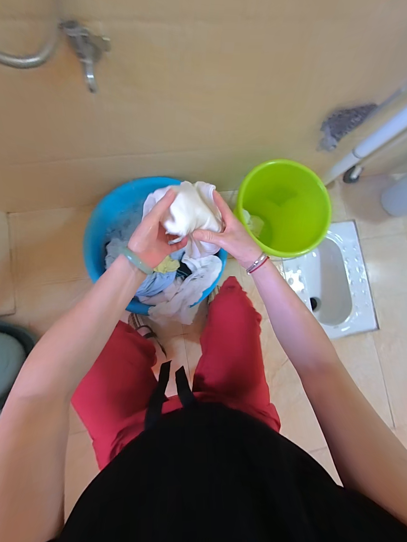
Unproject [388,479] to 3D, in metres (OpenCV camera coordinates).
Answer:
(0.175, 0.198, 0.184)

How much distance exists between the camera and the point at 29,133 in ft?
1.681

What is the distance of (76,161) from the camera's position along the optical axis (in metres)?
0.640

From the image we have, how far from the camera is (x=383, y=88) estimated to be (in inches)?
19.24

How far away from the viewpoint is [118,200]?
2.322ft

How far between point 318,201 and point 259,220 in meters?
0.268

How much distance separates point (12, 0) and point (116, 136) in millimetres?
429

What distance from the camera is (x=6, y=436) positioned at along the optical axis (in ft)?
0.653

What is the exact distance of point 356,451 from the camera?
213mm

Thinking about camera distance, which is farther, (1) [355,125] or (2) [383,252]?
(2) [383,252]

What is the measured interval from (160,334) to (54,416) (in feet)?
1.970

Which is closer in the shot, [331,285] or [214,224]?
[214,224]

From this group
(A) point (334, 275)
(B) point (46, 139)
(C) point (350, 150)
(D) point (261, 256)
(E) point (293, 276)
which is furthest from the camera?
(A) point (334, 275)

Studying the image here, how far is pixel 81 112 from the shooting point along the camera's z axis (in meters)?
0.574

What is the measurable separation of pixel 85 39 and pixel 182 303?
23.38 inches

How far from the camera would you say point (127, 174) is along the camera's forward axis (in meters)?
0.784

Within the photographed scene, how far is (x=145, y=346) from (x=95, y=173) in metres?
0.635

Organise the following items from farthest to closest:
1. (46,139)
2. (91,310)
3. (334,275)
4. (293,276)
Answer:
(334,275)
(293,276)
(46,139)
(91,310)

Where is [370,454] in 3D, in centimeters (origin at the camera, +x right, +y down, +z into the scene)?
(17.7, 19.4, 20.5)

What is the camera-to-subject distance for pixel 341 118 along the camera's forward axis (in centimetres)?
54.8

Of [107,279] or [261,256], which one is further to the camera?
[261,256]

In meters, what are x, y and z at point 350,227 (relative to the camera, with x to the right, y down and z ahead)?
(0.751, -0.223, 0.994)

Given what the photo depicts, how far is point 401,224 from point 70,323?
4.775 ft
